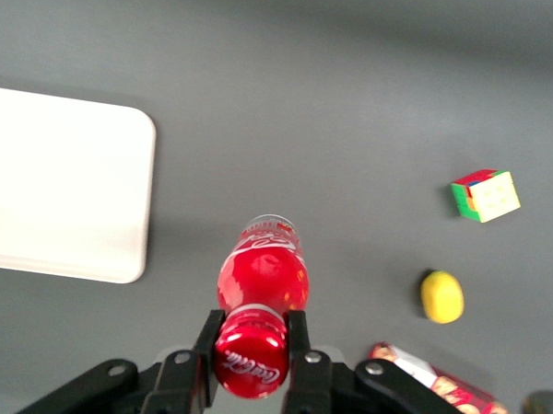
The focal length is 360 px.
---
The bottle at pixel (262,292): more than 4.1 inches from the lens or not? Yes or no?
Yes.

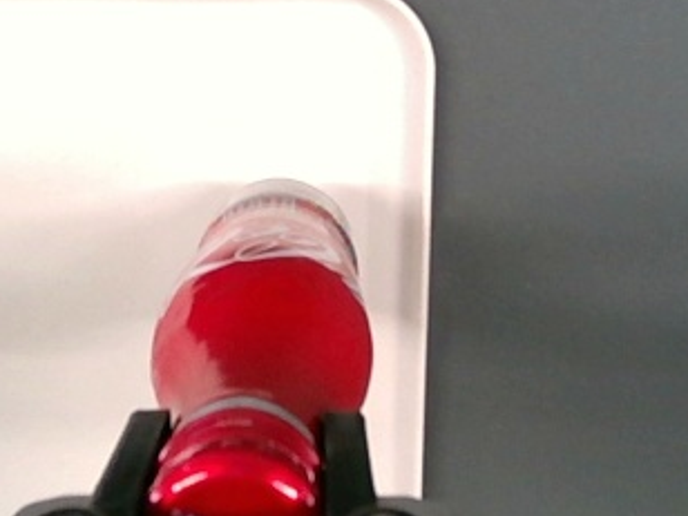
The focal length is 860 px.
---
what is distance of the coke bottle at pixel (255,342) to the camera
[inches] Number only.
7

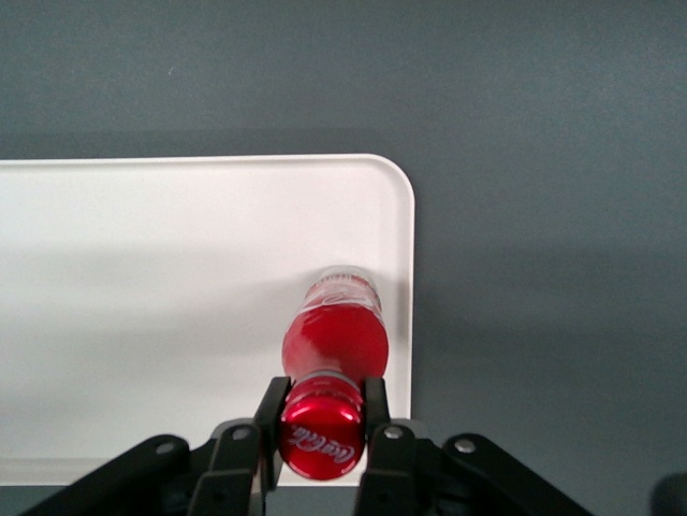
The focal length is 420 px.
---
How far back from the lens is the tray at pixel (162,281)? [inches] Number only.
12

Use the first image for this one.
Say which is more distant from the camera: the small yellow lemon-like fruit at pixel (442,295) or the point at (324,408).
small yellow lemon-like fruit at pixel (442,295)

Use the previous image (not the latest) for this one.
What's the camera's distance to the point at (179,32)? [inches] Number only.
12

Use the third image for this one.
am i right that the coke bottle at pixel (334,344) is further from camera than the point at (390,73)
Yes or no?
No.

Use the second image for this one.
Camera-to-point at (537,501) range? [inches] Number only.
15

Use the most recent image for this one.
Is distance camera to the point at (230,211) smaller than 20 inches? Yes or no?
Yes.

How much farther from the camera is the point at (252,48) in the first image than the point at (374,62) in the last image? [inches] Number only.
9

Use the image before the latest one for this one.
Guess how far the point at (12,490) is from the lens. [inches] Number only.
14

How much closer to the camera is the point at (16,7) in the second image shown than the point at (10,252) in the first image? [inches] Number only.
8

